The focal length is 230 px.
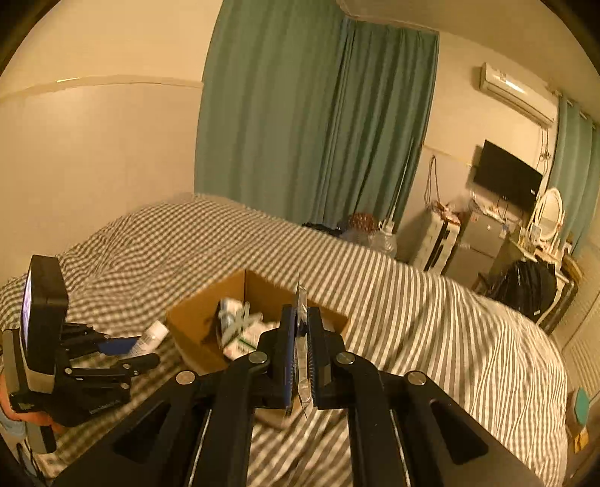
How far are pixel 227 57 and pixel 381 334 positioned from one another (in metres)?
1.21

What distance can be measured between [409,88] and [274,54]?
4.511 feet

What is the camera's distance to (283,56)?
3.584ft

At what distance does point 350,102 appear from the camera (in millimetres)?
1938

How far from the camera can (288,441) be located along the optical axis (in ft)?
0.75

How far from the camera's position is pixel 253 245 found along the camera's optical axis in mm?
657

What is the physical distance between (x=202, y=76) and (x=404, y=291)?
1.05m

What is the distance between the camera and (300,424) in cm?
25.4

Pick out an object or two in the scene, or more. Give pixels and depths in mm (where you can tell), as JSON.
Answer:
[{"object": "box", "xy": [190, 326], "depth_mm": 330}, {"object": "tube", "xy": [149, 336], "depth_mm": 183}, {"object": "thin blister pack", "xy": [300, 300]}]

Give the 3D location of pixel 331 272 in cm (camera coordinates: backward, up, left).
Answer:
(-58.7, -7.4, -8.1)

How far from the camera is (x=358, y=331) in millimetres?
438

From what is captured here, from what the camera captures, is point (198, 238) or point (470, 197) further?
point (470, 197)

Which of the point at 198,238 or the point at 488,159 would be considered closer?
the point at 198,238

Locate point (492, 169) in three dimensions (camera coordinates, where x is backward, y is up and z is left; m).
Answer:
(-1.453, 0.669, -1.687)

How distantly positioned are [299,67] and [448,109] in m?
1.36

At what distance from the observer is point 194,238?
63.4cm

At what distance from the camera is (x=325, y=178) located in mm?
2281

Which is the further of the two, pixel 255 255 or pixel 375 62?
pixel 375 62
